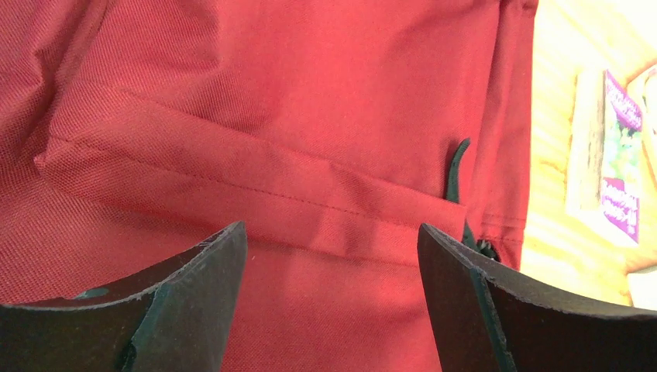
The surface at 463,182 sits 219 millimetres from the camera.
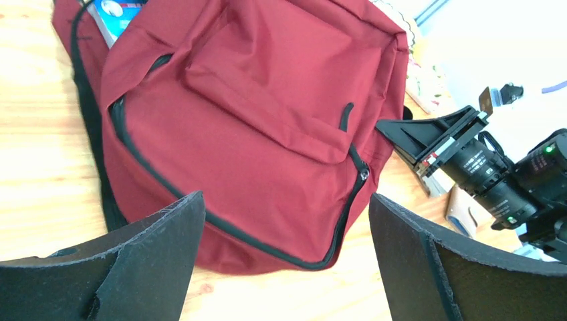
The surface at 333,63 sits 404 millimetres from the camera.
